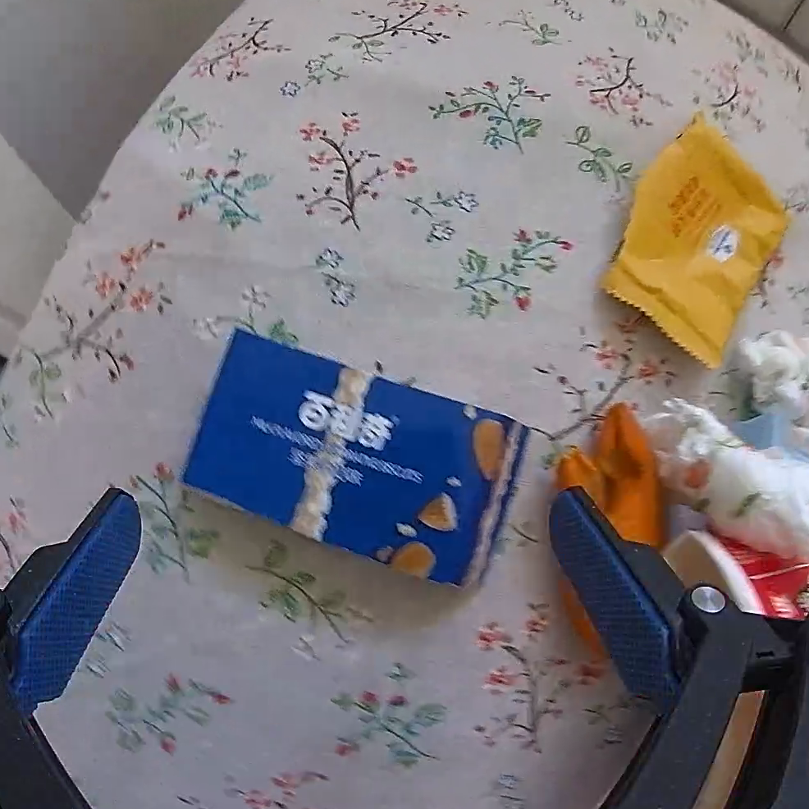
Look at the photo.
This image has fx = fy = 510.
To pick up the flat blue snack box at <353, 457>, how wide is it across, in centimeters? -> Approximately 5.4 centimeters.
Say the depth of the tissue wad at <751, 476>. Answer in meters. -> About 0.108 meters.
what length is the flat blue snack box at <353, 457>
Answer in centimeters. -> Estimated 10.1 centimeters.
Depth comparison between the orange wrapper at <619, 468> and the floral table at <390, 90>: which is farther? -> The floral table, it's more distant.
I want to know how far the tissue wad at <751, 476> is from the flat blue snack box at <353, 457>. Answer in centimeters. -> My estimate is 12.1 centimeters.
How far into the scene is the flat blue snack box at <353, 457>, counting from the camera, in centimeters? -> The camera is 15.0 centimeters from the flat blue snack box at <353, 457>.
